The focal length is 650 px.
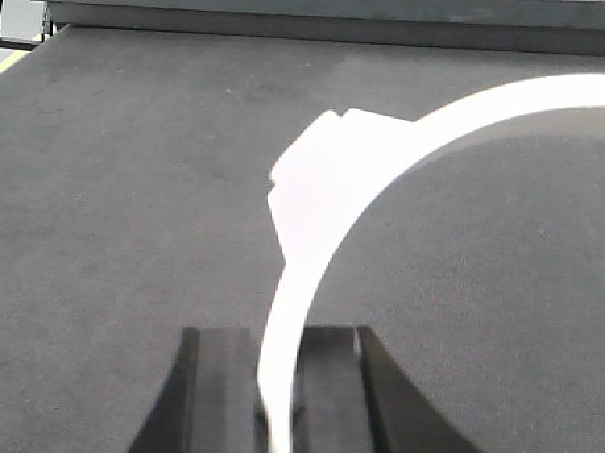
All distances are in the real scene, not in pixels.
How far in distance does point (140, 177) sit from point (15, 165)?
179mm

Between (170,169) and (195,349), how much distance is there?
70.6 centimetres

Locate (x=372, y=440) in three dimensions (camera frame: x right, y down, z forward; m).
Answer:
(0.009, 0.028, 0.089)

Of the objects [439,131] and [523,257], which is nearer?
[439,131]

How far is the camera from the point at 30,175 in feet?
2.631

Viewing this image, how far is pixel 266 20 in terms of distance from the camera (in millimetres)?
1065

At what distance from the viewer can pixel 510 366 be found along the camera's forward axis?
1.733 feet

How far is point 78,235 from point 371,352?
0.646m

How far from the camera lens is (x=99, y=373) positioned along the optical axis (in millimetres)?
548

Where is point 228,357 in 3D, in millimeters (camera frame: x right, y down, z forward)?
(-11, 20, 101)

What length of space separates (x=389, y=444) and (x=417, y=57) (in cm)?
94.5

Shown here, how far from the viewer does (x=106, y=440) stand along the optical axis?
19.55 inches

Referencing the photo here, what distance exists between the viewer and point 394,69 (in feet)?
3.104

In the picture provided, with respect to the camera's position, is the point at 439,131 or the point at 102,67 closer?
the point at 439,131

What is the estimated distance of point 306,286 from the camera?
0.105 meters

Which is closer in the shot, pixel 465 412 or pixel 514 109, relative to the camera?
pixel 514 109

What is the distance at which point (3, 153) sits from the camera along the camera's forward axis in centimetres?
84.8
